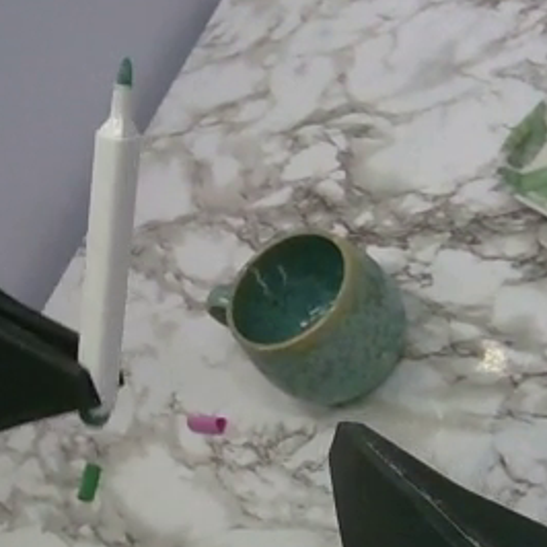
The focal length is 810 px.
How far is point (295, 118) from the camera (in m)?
0.74
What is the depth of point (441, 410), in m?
0.50
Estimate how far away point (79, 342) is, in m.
0.25
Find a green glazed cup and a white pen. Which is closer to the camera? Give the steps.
Green glazed cup: pixel (305, 274), depth ≈ 56.5 cm
White pen: pixel (118, 144), depth ≈ 21.0 cm
Comparison: 21.0 < 56.5
Closer to the camera: white pen
